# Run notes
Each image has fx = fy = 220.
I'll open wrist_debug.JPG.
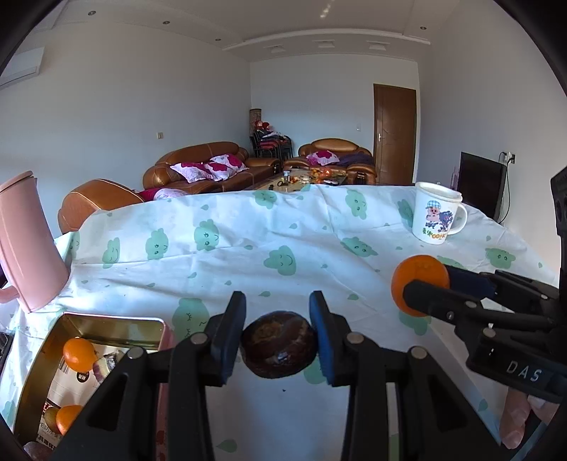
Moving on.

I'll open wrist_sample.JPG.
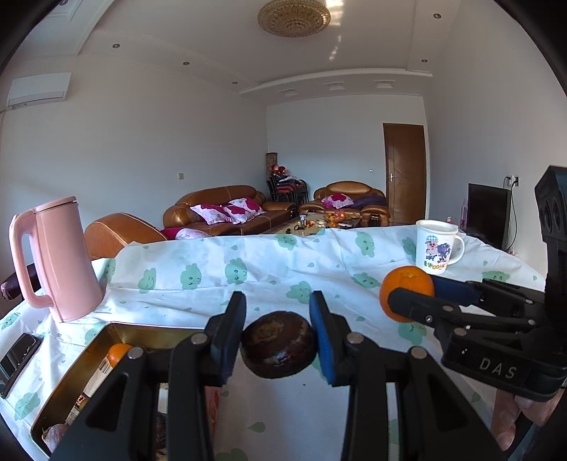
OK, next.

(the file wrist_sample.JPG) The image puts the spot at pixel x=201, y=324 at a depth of 266 mm.
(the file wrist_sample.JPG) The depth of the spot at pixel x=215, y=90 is 3001 mm.
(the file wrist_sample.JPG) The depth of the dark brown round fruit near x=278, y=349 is 87 mm.
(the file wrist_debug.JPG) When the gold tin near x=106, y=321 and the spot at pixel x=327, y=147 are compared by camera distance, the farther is the spot at pixel x=327, y=147.
